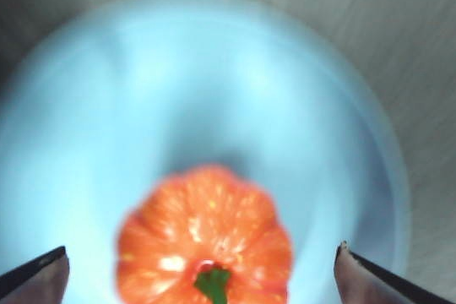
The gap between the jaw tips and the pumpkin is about 1.2 centimetres.
